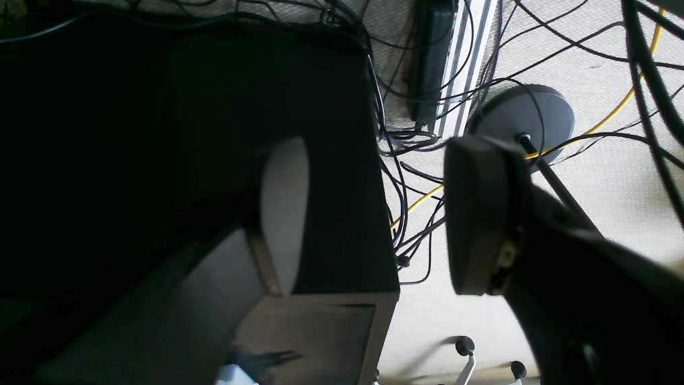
### Could you estimate how far the spot at [171, 92] is from the camera?
43.0 cm.

### which is nearer, the spot at [330, 290] or the spot at [487, 377]
The spot at [330, 290].

### Depth to the spot at [427, 7], please.
53.5 cm.

### The spot at [126, 146] and the spot at [260, 13]: which is further from the camera?
The spot at [260, 13].

### What's the depth of the spot at [240, 333] in this frame?
27.6 cm.

### Work out how far the spot at [330, 290] is from the spot at [260, 13].
50.6 cm.

